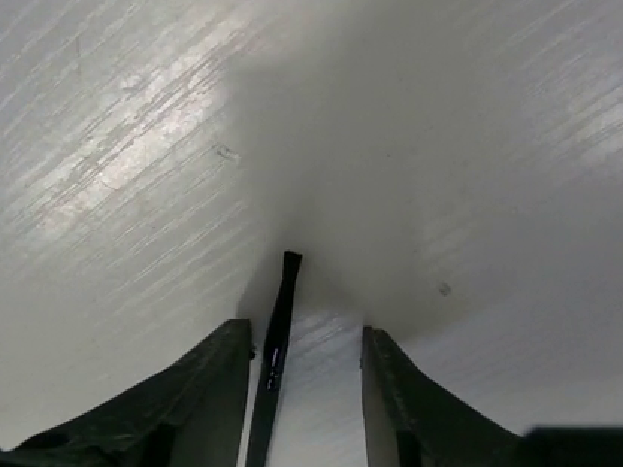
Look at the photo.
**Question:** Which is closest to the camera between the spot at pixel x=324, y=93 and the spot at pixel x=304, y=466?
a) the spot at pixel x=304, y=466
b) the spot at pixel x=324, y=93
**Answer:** b

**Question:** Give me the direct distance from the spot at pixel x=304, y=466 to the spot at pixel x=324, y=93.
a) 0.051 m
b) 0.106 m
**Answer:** b

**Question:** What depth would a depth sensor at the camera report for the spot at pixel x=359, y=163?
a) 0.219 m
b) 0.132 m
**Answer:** b

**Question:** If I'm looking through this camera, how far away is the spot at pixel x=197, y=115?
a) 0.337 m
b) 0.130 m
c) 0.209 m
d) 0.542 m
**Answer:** b

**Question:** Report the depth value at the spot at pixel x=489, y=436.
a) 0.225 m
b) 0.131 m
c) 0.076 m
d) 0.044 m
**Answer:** c

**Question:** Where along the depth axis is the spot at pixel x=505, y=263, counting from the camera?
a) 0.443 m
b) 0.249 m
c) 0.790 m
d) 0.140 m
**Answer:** d

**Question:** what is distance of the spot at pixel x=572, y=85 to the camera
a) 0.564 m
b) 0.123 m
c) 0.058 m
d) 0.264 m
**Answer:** b

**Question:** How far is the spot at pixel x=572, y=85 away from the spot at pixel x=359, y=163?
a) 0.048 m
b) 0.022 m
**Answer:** a

